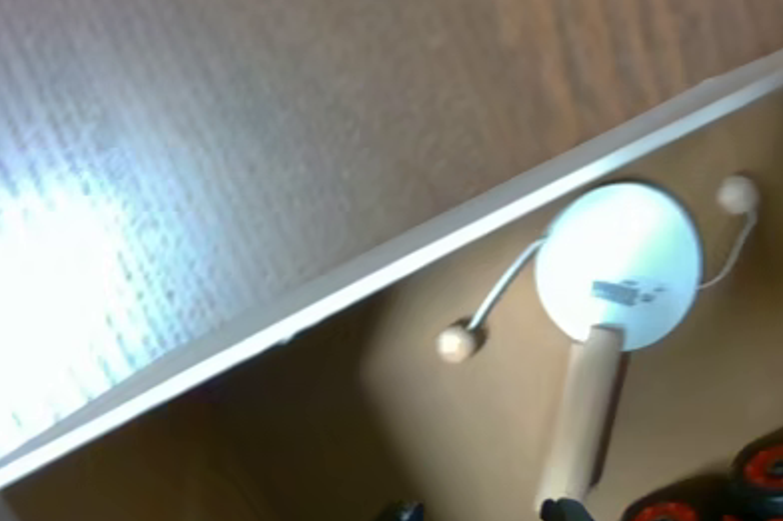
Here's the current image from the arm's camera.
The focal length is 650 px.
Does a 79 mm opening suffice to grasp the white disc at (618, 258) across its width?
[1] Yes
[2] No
[1]
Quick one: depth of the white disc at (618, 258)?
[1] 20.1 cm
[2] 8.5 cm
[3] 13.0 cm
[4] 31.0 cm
[1]
